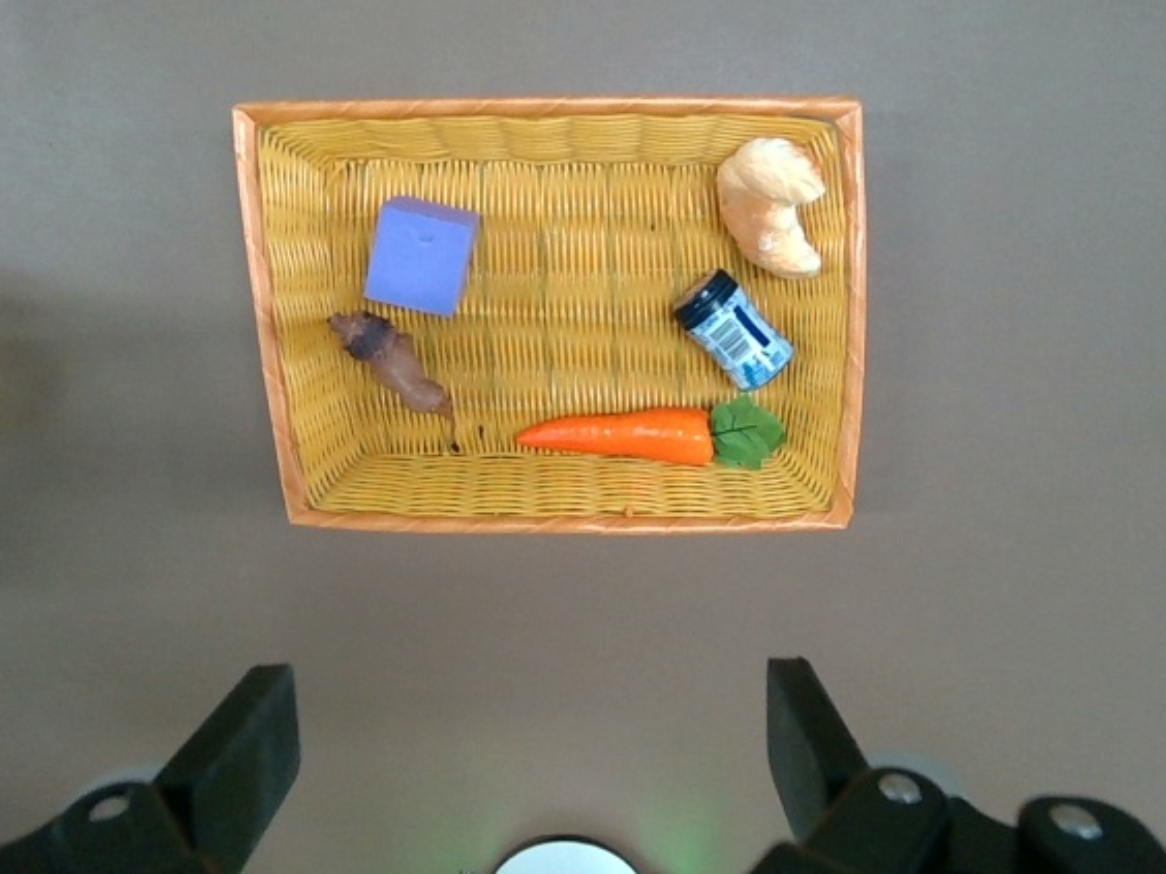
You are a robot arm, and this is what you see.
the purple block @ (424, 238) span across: 6.2 centimetres
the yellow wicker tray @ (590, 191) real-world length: 39.6 centimetres
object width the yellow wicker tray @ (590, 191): 28.2 centimetres
